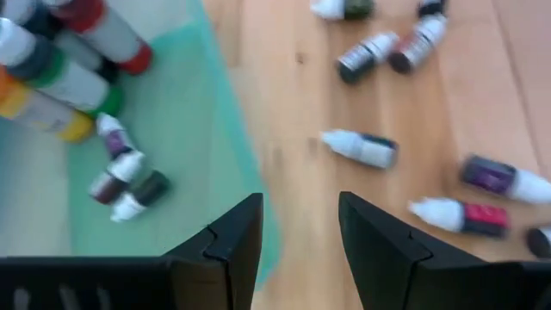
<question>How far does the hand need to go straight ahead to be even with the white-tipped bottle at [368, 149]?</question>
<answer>around 0.073 meters</answer>
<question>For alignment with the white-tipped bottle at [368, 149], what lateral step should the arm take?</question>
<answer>0.048 meters to the right</answer>
